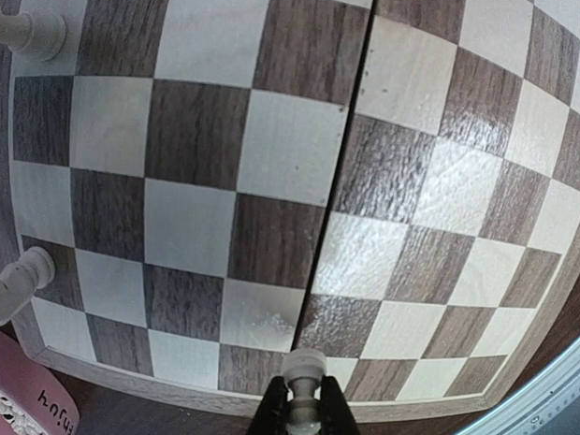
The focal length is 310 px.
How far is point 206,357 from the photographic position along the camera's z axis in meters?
0.118

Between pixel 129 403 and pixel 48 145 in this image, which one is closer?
pixel 48 145

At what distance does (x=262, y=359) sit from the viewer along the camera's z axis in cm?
11.8

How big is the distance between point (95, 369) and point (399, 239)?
0.149 meters

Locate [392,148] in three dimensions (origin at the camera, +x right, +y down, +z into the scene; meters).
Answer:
(0.031, -0.021, 0.090)

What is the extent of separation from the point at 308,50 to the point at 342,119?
0.073ft

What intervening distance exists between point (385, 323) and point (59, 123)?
0.139 meters

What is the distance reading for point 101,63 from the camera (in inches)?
3.07

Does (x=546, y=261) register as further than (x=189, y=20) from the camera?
Yes

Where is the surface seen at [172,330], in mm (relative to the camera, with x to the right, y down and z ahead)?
(-46, 44, 112)

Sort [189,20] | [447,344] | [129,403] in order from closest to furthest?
[189,20] < [447,344] < [129,403]

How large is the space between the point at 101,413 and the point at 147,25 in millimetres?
244

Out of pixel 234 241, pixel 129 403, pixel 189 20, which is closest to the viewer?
pixel 189 20

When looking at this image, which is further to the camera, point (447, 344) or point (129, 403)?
point (129, 403)

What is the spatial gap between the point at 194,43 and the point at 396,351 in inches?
5.33

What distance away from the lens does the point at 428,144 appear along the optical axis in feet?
0.296

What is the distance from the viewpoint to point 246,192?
0.094m

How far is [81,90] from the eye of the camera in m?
0.080

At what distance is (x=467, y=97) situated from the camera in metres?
0.085

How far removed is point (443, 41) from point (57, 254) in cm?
15.5

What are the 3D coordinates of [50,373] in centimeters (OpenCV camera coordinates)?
(-16.7, 10.6, 15.7)

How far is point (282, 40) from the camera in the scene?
0.258ft

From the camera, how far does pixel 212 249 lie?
100mm
